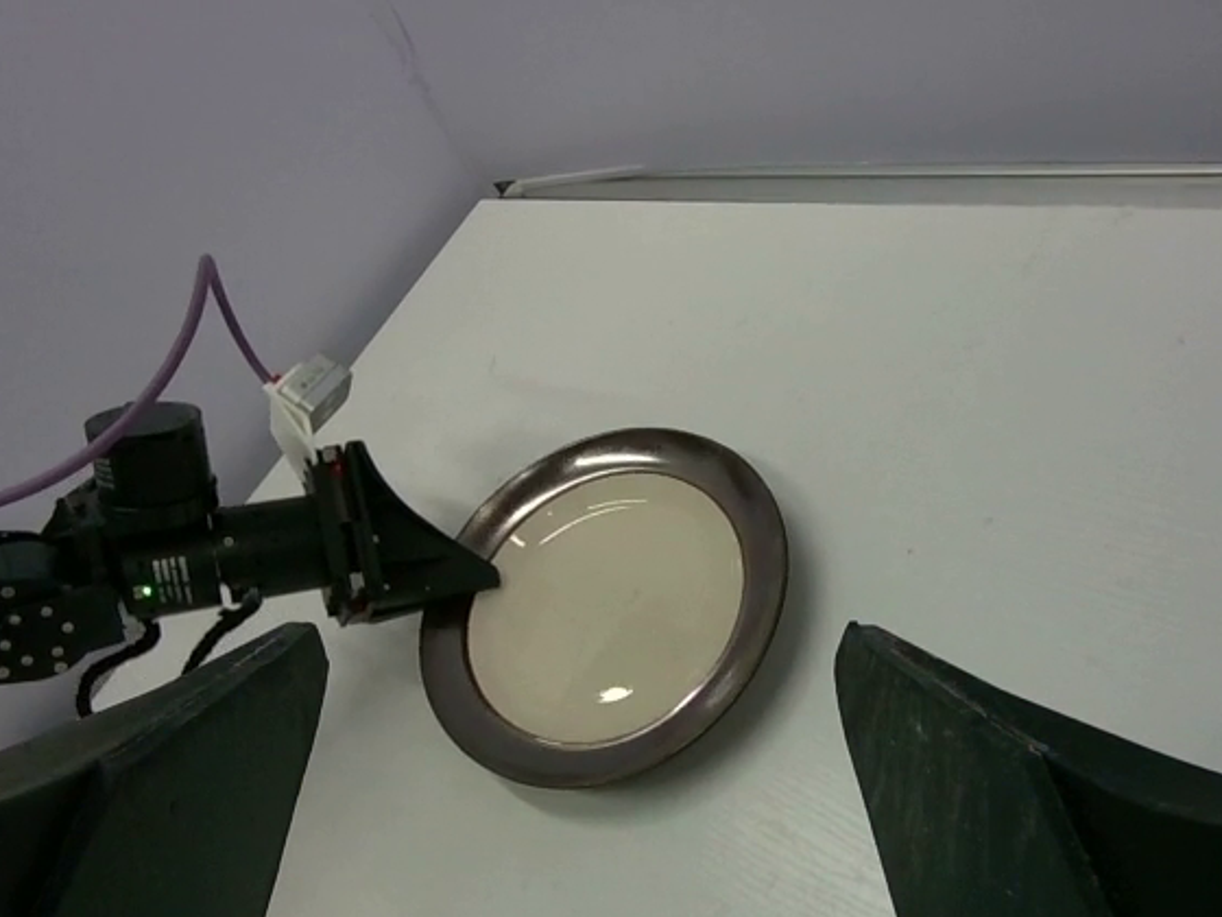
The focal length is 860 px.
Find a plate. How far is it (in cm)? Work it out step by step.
Location: (623, 632)
Opposite edges: (463, 749), (747, 465)
Apparent span = √((747 − 463)² + (749 − 465)²) = 402 px
True span ≈ 22.3 cm
Depth = focal length × true span ÷ apparent span = 860 × 22.3 ÷ 402 = 47.7 cm
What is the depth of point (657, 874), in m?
0.403
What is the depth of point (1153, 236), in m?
0.457
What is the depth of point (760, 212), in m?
0.643
